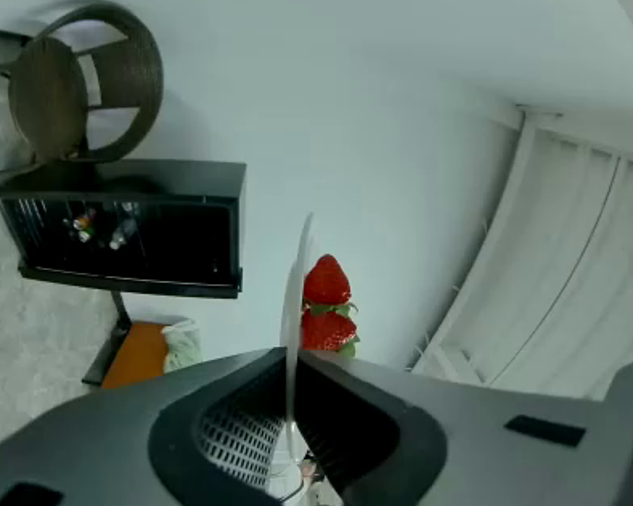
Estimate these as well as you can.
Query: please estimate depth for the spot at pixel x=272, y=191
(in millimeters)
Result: It's 1207 mm away.
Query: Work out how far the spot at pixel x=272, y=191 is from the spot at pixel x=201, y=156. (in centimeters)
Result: Somewhere around 40.2 cm.
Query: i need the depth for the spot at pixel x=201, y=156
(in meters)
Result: About 1.043 m.
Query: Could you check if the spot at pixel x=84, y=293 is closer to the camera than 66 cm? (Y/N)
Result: N
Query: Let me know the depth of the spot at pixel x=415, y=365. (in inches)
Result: The spot at pixel x=415, y=365 sits about 89.2 in away.
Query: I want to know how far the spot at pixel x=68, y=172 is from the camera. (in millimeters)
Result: Maybe 611 mm.
